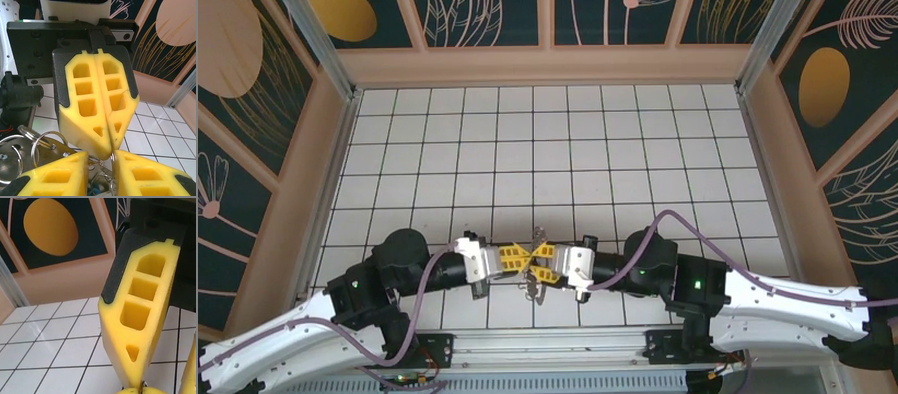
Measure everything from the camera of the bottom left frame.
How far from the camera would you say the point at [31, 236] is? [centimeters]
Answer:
85.4 cm.
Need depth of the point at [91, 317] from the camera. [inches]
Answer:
Depth: 28.7 in.
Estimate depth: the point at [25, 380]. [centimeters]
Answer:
About 59.5 cm.
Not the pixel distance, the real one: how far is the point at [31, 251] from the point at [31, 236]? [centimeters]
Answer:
Just about 5.8 cm.
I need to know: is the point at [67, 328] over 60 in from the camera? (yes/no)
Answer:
No.
